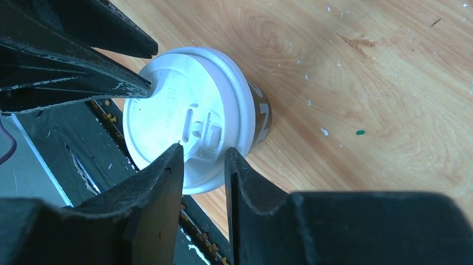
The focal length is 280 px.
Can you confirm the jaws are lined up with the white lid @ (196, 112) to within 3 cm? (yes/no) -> Yes.
